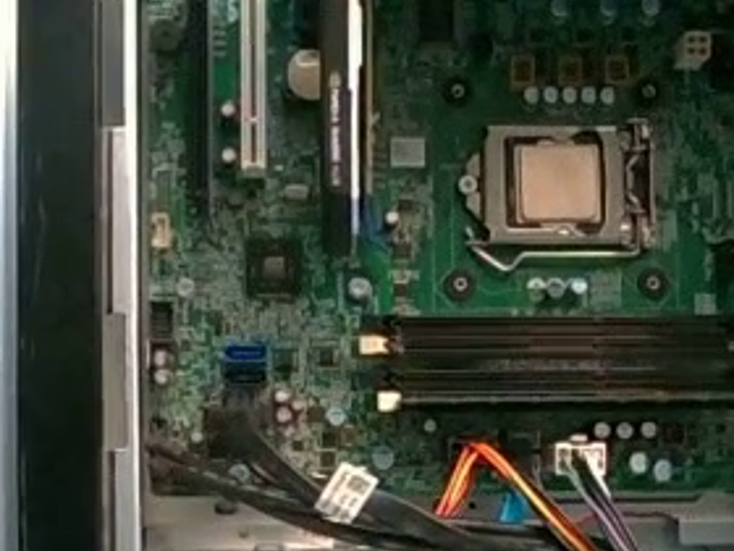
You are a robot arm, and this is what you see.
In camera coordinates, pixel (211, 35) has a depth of 16 inches.
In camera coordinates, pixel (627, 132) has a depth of 16 inches.
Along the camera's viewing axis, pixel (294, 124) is 16 inches out.
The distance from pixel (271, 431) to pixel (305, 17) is 6 inches.
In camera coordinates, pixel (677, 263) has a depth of 16 inches.
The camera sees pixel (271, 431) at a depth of 15 inches.
